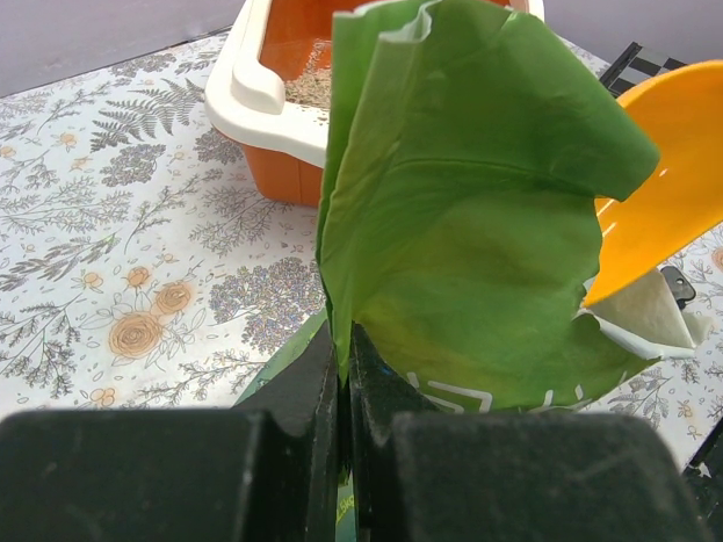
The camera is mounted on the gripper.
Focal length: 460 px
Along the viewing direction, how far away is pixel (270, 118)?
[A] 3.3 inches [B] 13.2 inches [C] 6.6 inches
B
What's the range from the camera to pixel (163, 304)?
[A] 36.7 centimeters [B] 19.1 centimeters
A
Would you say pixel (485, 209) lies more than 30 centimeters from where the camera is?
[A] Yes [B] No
B
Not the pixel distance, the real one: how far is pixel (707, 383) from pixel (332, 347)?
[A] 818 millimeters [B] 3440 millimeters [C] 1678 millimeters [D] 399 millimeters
D
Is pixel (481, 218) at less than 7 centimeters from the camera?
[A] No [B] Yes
A
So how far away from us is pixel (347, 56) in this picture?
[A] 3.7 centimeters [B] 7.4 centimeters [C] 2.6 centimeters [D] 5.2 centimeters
B
